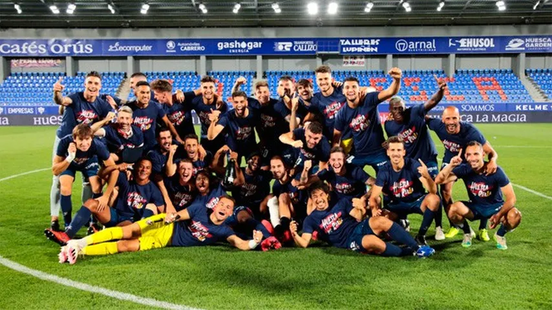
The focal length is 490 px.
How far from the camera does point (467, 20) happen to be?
107 feet

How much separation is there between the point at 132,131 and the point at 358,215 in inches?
126

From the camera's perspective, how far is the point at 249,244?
226 inches

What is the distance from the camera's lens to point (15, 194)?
373 inches

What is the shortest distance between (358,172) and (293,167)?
1.05m

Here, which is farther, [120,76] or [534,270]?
[120,76]

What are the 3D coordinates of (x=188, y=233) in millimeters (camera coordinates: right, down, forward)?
(-1068, 957, 6020)

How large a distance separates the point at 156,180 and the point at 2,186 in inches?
214

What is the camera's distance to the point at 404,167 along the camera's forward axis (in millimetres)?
6258

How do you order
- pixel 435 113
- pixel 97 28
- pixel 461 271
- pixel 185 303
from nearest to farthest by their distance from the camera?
pixel 185 303, pixel 461 271, pixel 435 113, pixel 97 28

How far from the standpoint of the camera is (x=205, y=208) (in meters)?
6.07

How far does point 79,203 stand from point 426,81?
28.3m

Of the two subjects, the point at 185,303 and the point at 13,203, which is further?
the point at 13,203

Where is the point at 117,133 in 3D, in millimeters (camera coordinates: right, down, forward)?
(-2150, -295, 6719)

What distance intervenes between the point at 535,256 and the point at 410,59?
30.1m

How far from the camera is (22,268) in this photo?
17.0ft

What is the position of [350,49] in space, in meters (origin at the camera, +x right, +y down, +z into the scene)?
(4.91, -7.01, 32.75)

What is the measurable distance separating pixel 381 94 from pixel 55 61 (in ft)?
105

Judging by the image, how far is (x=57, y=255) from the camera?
5672mm

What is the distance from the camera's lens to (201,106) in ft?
25.6

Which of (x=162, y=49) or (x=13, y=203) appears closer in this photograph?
(x=13, y=203)

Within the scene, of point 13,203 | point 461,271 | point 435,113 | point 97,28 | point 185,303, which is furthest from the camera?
point 97,28

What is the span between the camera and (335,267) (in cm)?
513
